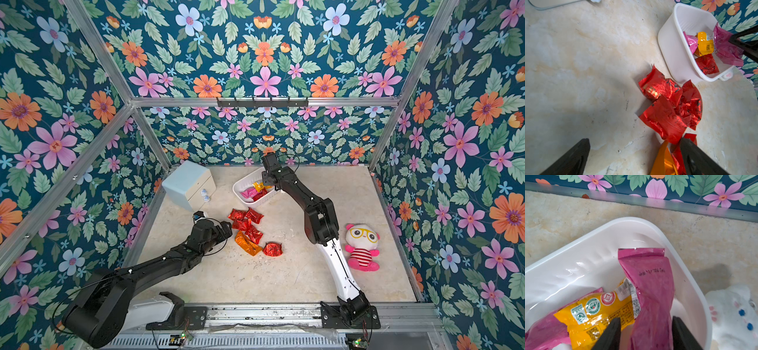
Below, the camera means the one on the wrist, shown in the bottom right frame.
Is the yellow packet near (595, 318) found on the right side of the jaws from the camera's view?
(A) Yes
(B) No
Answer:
B
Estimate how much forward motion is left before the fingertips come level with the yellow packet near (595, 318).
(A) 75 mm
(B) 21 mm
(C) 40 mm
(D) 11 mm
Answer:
B
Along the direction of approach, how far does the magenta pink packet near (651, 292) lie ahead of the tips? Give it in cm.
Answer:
1.4 cm.
